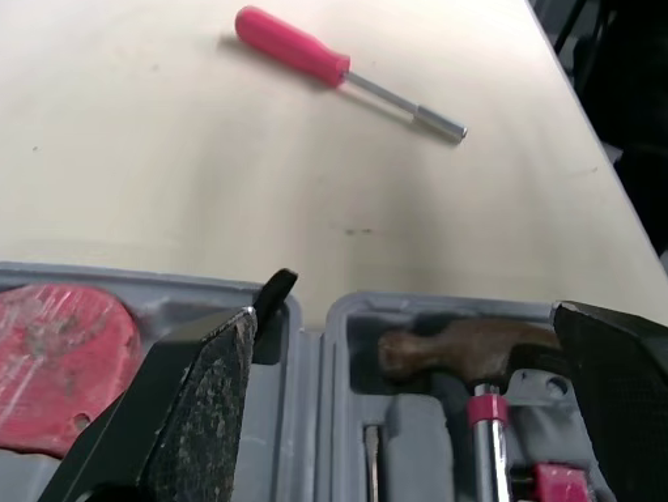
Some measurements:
What's the 3D distance the spot at x=399, y=73 to the loose red-handled driver located at x=343, y=72?
The Euclidean distance from the spot at x=399, y=73 to the loose red-handled driver located at x=343, y=72 measures 4.1 cm.

What's the 3D distance the spot at x=207, y=204 to the spot at x=105, y=451?
The Euclidean distance from the spot at x=207, y=204 to the spot at x=105, y=451 measures 18.8 cm.

What's the 3D distance the spot at x=164, y=166 to the spot at x=475, y=501?
The Euclidean distance from the spot at x=164, y=166 to the spot at x=475, y=501 measures 20.1 cm.

What's the 3D distance the spot at x=196, y=310 to the spot at x=160, y=271?
The Euclidean distance from the spot at x=196, y=310 to the spot at x=160, y=271 measures 3.4 cm.

